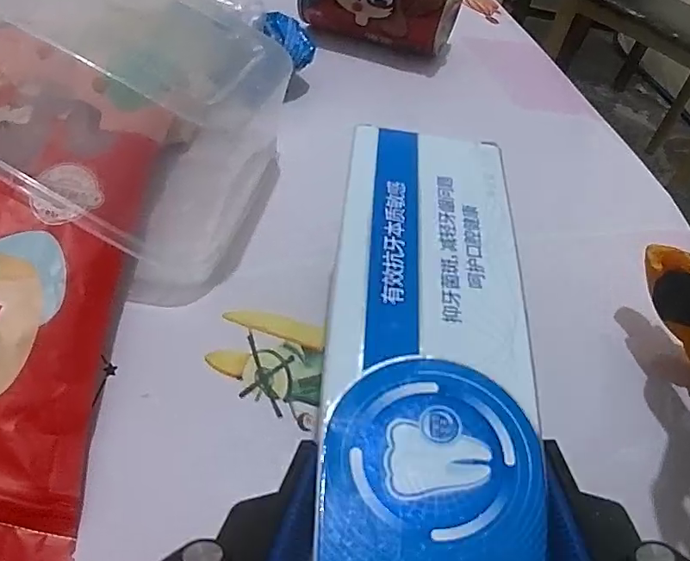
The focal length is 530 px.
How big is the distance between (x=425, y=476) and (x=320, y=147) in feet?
0.588

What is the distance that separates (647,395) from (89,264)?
0.205 metres

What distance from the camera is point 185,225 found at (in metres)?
0.194

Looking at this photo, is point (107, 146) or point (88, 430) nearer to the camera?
point (88, 430)

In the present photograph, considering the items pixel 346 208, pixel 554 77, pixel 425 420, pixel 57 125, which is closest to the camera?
pixel 425 420

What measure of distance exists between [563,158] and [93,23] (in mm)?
236

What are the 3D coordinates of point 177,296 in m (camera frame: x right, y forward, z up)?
(-0.059, 0.181, -0.005)

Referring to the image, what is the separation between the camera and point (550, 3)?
1.469m

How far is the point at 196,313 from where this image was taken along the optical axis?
177 millimetres

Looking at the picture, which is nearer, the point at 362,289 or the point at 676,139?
the point at 362,289

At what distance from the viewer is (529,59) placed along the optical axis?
0.342 m

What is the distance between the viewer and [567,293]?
203 mm

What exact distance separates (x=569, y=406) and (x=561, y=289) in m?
0.054

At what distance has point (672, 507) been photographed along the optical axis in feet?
0.478

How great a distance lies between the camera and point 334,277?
0.403 feet

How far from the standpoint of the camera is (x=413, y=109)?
10.78 inches

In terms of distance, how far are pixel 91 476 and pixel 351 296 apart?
0.313 ft

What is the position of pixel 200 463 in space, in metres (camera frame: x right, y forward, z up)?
(-0.044, 0.145, -0.052)

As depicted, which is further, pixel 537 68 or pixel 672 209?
pixel 537 68

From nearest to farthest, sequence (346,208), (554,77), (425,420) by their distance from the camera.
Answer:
(425,420) → (346,208) → (554,77)

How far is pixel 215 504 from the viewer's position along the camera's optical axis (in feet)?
0.451

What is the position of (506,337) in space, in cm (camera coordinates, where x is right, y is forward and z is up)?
(3.7, 11.6, -1.3)

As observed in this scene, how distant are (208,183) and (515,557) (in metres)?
0.176
